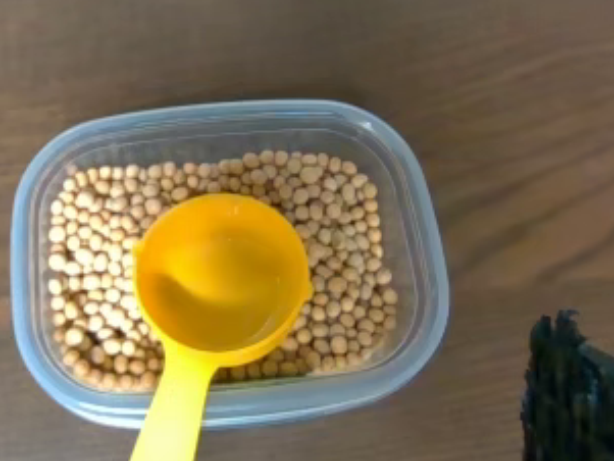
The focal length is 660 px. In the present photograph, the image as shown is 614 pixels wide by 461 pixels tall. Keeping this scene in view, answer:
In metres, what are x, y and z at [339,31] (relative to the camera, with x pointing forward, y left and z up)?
(0.368, -0.017, 0.110)

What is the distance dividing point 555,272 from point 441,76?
114 millimetres

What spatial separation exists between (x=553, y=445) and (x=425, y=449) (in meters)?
0.226

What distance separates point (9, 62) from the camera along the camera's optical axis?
1.078ft

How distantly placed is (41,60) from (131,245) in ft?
0.458

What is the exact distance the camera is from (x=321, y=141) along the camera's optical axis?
0.922 feet

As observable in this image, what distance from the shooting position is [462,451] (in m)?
0.316

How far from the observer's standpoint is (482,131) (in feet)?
1.195

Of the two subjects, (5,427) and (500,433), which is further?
(500,433)

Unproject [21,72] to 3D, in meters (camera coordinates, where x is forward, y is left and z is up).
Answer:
(0.328, 0.152, 0.084)

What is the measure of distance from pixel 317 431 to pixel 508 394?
8.9 centimetres

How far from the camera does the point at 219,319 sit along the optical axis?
9.77 inches

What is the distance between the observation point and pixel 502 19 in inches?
15.26

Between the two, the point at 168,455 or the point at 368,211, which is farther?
the point at 368,211

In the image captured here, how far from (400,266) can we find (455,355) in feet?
0.245

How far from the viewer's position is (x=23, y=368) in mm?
289

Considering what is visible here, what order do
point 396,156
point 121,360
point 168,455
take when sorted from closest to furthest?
point 168,455 < point 121,360 < point 396,156

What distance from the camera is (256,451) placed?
0.982 feet

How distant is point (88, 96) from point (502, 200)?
0.217m

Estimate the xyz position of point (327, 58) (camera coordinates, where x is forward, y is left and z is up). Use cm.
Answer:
(36.2, -1.0, 9.3)

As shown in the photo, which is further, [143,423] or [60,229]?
[60,229]

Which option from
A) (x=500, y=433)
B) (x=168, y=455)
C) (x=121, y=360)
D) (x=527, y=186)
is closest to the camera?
(x=168, y=455)

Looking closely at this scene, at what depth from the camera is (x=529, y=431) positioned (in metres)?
0.104
